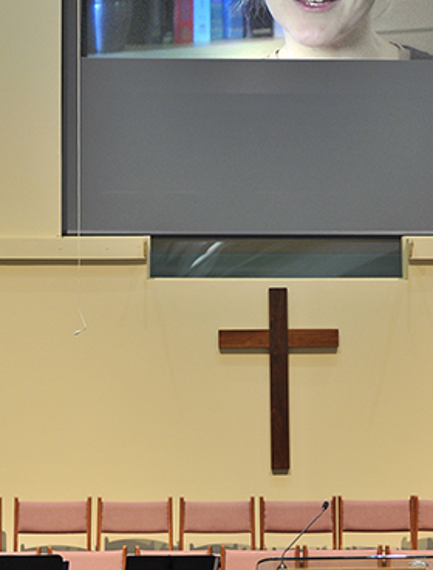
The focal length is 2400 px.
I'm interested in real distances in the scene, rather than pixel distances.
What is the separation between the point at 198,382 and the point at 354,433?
1.34 meters

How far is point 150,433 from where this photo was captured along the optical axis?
63.6 ft

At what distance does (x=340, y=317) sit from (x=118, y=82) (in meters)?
2.81

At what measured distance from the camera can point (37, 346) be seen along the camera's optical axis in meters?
19.5

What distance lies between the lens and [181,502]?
18695mm

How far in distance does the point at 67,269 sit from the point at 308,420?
2.33 metres

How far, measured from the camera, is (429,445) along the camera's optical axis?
19.5 metres

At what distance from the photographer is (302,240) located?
2026 centimetres

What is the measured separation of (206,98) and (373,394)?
9.80ft

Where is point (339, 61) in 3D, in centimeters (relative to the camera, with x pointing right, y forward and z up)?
(105, 2054, 192)

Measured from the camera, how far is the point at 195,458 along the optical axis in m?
19.4

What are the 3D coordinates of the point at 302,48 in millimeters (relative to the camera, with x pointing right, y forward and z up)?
(737, 20588, 2031)

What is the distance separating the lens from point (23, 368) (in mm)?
19425

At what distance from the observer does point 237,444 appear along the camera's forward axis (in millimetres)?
19442

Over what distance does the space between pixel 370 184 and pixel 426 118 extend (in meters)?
0.76

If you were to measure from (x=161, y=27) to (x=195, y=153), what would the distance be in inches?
44.4

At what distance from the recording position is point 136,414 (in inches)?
765

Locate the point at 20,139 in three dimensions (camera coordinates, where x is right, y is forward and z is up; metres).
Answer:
(-1.61, 19.72, 1.19)
